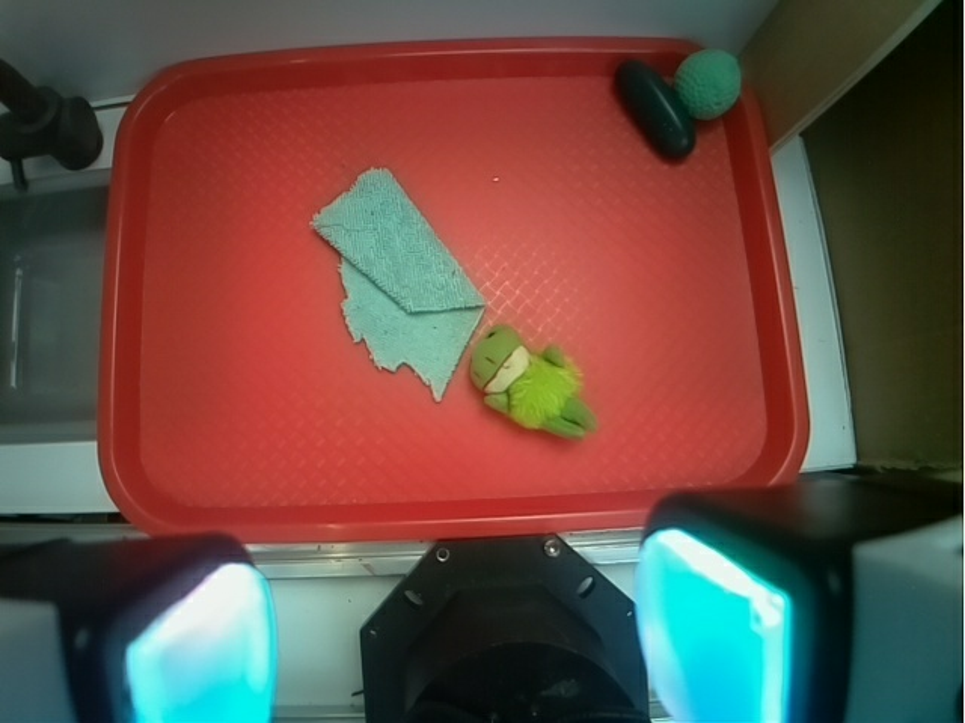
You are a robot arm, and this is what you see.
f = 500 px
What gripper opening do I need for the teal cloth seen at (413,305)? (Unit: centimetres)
~7.3 cm.

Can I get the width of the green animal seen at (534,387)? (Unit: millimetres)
~44 mm.

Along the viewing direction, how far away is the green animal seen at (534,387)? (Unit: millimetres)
~261 mm.

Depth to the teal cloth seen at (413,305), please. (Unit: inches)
~11.3 in.

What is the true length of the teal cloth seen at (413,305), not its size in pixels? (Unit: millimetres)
~123 mm.

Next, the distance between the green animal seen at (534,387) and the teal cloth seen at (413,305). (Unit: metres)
~0.085 m.

